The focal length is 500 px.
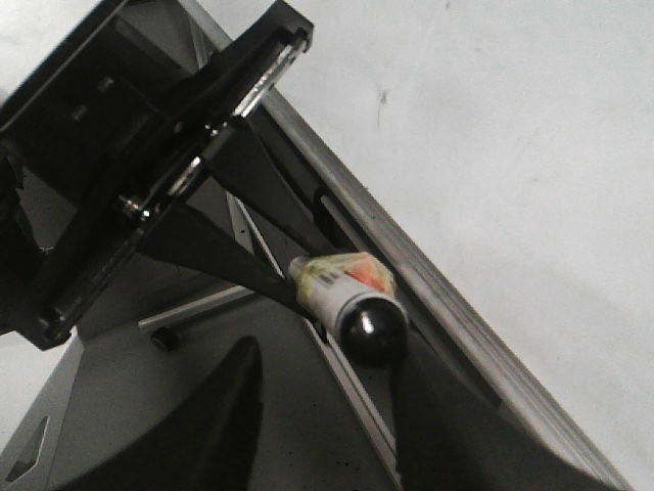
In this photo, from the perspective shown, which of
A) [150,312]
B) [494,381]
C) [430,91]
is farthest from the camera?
[150,312]

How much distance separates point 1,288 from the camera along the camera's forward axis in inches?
6.95

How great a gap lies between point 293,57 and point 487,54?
0.557 feet

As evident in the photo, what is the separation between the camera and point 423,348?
0.339 ft

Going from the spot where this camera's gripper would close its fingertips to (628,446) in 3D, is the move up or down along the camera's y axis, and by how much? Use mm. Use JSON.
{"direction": "down", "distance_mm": 57}

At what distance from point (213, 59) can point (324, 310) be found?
107mm

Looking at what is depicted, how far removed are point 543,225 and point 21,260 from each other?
235 mm

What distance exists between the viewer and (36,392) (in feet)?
1.24

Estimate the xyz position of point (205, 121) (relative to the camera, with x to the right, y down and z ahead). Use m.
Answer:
(-0.043, -0.039, 0.174)

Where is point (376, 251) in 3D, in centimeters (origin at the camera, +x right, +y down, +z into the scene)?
(3.0, 1.1, 33.3)

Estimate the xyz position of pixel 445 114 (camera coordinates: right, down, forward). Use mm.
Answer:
(73, -77, 321)

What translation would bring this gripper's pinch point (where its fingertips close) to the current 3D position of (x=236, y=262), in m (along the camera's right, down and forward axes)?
(-0.034, -0.022, 0.061)

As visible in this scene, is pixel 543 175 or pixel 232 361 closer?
pixel 232 361

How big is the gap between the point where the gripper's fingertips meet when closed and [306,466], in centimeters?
106.9

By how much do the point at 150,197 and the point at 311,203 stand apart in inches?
9.49

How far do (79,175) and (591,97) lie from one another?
24.1 centimetres

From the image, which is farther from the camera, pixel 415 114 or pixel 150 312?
pixel 150 312

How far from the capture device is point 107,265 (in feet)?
0.57

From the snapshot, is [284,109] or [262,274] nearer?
[262,274]

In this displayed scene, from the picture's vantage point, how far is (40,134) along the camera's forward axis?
0.16m

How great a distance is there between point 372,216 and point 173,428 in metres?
0.27

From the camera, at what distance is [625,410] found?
0.707 feet

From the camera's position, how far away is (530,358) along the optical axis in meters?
0.25

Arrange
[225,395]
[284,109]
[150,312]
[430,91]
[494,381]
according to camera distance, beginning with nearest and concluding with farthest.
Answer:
[225,395]
[494,381]
[430,91]
[284,109]
[150,312]

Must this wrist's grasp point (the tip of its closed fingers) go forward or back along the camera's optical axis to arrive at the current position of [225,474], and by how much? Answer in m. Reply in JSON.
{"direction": "back", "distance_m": 0.039}

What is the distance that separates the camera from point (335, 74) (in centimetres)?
41.1

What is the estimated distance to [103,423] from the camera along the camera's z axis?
1.17 m
